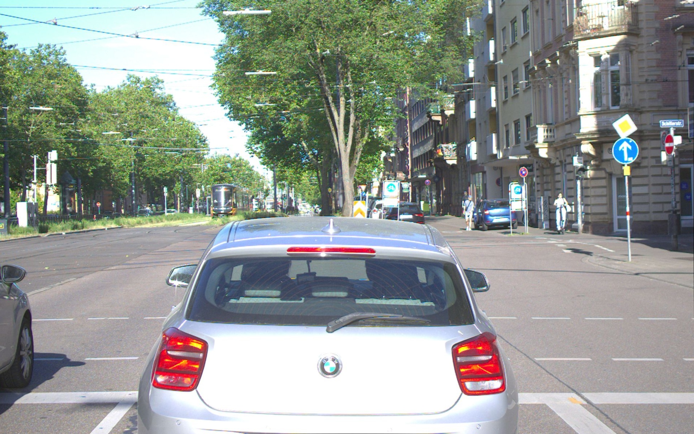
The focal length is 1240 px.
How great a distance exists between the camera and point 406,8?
6122cm

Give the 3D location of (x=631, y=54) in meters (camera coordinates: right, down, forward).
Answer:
(10.94, -6.01, 47.24)

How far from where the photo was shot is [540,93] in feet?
209

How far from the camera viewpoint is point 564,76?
5668cm

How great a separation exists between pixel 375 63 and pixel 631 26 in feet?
68.6

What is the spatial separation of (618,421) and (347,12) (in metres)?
52.7

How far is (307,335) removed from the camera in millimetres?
5081

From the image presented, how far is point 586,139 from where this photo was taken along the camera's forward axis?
167 feet

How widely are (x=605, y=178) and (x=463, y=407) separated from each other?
1787 inches

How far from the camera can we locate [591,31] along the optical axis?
4861 centimetres

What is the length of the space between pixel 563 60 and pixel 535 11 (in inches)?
399

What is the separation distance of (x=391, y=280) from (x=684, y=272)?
796 inches

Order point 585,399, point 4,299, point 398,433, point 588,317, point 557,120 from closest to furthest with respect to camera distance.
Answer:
1. point 398,433
2. point 4,299
3. point 585,399
4. point 588,317
5. point 557,120

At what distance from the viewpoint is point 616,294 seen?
787 inches

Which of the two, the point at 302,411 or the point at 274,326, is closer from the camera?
the point at 274,326

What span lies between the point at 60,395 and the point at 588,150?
43932 mm

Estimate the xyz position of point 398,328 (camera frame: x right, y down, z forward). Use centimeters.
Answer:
(22, 48, 513)

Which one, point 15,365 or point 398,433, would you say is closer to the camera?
point 398,433

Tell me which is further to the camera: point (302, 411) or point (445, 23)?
point (445, 23)

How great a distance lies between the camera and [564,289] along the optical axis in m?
20.9

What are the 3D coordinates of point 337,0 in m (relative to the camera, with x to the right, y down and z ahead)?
(-0.35, -10.10, 59.26)

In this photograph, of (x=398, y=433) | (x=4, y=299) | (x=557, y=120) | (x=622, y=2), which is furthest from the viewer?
(x=557, y=120)

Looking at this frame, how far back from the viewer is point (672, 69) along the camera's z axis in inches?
1871
